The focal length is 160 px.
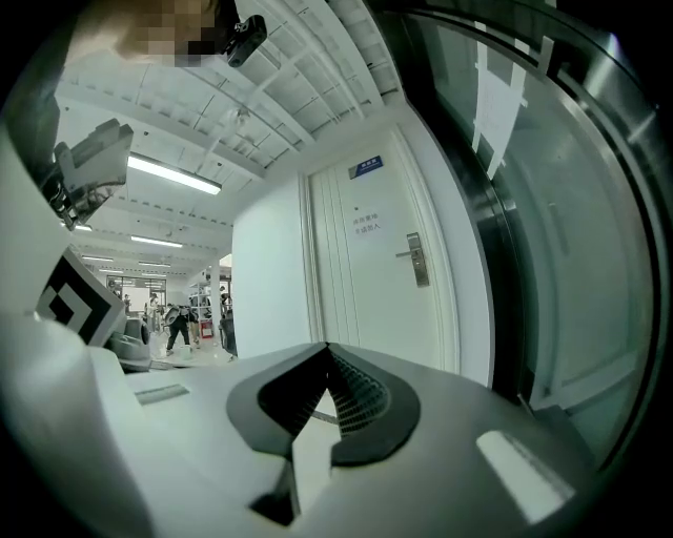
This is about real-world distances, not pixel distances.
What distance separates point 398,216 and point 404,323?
707 millimetres

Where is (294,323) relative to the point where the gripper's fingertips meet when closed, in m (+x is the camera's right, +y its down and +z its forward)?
(-0.357, 0.464, 1.251)

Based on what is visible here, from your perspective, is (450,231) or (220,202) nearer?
(450,231)

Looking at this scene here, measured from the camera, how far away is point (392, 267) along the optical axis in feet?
3.330

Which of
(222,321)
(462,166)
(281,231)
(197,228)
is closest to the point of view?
(462,166)

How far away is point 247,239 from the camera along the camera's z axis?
193.6cm

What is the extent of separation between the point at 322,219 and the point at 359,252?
1.553 ft

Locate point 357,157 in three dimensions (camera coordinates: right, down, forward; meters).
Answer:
(0.188, -0.951, 1.226)

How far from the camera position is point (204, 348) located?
323.4 cm

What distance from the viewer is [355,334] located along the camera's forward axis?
110.2 cm

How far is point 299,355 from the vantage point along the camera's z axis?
0.291 ft

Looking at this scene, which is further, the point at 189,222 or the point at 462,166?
the point at 189,222

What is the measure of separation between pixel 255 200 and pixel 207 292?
164.77 inches

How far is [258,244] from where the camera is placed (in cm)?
177.8

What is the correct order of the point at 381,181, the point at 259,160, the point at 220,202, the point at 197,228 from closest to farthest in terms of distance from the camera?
the point at 381,181
the point at 259,160
the point at 220,202
the point at 197,228

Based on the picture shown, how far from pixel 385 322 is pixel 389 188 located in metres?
0.947

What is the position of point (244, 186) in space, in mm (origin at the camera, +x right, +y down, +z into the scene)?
(-1473, -1285, 2214)

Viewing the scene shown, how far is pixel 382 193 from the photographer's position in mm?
1091

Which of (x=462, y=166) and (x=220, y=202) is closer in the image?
(x=462, y=166)

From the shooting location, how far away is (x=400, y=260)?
3.260ft

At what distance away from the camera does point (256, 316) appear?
1692 mm

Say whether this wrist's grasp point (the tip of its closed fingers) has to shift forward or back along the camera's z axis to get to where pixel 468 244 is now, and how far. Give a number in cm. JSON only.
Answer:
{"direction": "forward", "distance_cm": 64.7}

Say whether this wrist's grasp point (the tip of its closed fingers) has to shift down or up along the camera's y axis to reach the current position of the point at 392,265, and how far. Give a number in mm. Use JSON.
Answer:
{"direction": "up", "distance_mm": 55}

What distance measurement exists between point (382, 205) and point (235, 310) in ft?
7.354

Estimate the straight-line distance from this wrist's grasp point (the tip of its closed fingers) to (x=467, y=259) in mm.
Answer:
1000

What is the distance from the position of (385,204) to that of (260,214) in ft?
4.973

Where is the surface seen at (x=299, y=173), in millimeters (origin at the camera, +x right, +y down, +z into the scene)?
(-379, -959, 1503)
